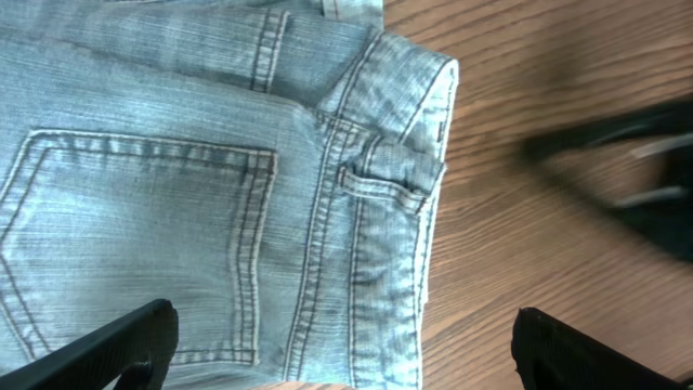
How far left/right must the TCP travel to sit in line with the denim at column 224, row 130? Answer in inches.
Approximately 2.6 in to the left.
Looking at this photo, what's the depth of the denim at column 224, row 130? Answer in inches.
Around 7.5 in.
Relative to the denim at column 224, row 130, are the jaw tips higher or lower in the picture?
In the picture, the jaw tips appear lower than the denim at column 224, row 130.
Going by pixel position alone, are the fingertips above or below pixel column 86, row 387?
The fingertips appear above pixel column 86, row 387 in the picture.
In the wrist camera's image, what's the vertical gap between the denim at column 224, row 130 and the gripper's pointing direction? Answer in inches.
Move 0.8 in up.
